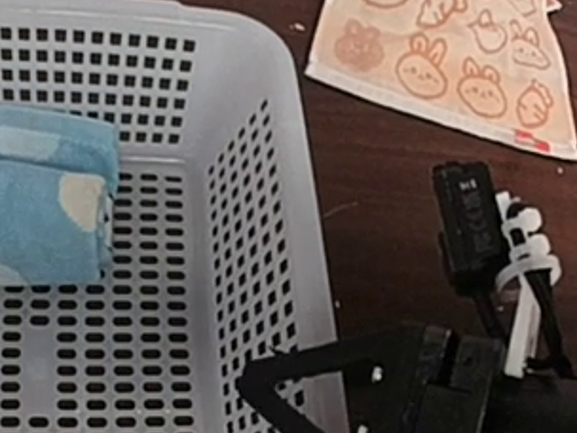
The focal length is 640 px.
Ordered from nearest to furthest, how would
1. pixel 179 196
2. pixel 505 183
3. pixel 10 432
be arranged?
pixel 10 432 < pixel 179 196 < pixel 505 183

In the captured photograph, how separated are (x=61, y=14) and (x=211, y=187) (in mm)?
139

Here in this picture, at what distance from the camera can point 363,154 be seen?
1.512 feet

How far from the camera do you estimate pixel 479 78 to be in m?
0.533

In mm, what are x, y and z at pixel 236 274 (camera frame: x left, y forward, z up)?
(28, 339, -31)

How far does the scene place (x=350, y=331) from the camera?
39.0 centimetres

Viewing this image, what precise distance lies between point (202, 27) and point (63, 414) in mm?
221

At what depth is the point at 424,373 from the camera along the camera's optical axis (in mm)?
204

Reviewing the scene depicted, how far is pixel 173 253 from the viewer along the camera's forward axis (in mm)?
377

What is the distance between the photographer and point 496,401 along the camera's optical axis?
20.4 cm

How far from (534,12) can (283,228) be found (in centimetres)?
45.2

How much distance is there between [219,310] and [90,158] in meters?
0.120

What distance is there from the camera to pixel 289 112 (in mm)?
322

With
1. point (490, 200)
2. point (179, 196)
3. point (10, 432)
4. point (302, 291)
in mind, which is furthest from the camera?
point (179, 196)

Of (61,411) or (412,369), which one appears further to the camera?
(61,411)

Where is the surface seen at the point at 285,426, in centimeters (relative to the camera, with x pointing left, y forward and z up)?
(0.2, 23.0, -7.8)

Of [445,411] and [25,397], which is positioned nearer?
[445,411]

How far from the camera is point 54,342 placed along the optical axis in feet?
1.092

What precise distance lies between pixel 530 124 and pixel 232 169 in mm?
295

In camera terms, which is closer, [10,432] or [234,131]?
[10,432]

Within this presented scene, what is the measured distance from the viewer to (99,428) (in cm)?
31.7

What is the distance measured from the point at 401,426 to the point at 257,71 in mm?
216

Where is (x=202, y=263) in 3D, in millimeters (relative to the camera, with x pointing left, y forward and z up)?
(51, 377, -27)
